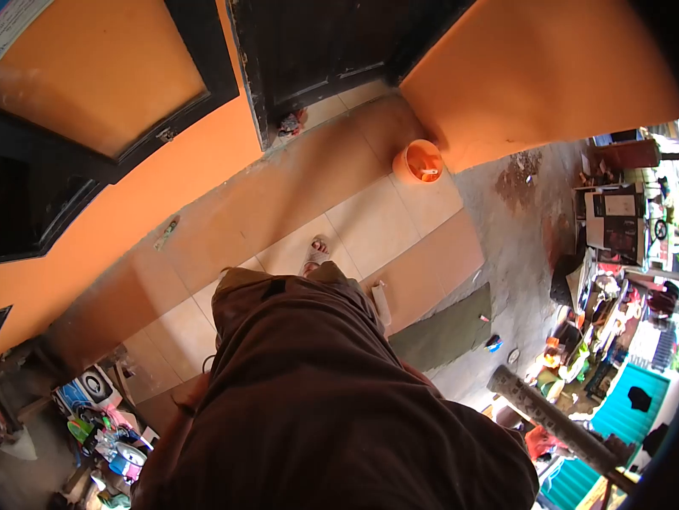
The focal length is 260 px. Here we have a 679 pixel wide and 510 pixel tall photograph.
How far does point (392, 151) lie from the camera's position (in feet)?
4.29

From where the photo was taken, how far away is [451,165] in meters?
1.42

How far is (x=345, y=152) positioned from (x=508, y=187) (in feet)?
3.86

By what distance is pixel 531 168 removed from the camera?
159.2 centimetres

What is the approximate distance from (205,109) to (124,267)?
1.12 m

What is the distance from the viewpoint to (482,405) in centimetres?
181.8

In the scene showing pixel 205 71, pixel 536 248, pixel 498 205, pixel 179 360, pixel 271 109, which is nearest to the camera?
pixel 205 71

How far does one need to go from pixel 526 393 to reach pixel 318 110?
248.6 centimetres

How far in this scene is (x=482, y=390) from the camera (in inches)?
70.02

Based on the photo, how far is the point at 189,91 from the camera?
412mm

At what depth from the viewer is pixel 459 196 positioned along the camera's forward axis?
56.56 inches

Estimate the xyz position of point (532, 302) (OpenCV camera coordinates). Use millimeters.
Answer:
(1659, 409, 1754)

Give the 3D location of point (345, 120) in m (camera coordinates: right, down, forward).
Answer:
(0.046, -0.687, 1.225)

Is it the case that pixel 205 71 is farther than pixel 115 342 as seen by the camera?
No

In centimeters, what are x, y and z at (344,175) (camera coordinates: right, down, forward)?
(3.1, -39.6, 127.4)

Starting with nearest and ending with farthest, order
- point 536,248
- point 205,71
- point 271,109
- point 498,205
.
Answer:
point 205,71
point 271,109
point 498,205
point 536,248

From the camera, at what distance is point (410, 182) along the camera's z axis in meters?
1.28

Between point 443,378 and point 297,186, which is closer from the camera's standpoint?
point 297,186

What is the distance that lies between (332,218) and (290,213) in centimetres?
20.7

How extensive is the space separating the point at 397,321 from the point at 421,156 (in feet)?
2.98

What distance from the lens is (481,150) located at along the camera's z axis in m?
1.12

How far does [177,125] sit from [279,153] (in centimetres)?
78.1

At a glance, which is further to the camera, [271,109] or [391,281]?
[391,281]
